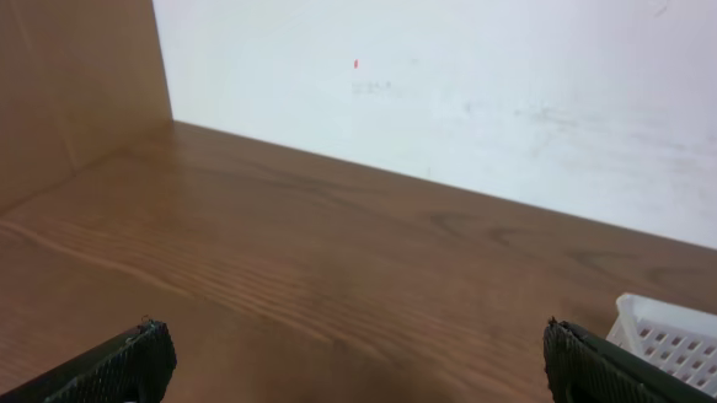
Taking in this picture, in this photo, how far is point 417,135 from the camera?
2.069 ft

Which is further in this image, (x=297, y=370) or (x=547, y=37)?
(x=547, y=37)

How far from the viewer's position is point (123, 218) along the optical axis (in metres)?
0.513

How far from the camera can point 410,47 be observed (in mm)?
568

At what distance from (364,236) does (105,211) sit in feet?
1.130

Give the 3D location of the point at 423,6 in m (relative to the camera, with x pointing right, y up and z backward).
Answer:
(0.088, 0.263, -0.538)

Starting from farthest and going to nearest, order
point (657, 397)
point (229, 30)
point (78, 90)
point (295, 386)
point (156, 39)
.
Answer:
point (156, 39), point (229, 30), point (78, 90), point (295, 386), point (657, 397)

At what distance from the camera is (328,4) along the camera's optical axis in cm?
57.2

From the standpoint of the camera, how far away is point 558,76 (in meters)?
0.527

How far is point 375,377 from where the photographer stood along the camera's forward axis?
367 mm

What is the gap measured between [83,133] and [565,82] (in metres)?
0.688

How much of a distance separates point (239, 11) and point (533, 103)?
46.0 centimetres

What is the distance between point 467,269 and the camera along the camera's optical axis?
0.498 m

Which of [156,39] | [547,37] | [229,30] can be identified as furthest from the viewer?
[156,39]

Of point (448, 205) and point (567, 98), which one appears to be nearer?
point (567, 98)

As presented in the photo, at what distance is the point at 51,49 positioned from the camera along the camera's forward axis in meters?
0.513

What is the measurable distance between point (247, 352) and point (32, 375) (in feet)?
0.584

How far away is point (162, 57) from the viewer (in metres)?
0.699

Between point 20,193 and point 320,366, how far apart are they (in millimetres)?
468

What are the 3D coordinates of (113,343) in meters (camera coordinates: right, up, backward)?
(-0.048, -0.028, -0.077)

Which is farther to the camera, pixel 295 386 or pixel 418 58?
pixel 418 58

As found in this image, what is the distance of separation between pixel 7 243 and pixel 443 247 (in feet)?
1.720

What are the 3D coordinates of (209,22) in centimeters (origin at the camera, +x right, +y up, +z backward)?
(-24.0, 28.9, -64.0)
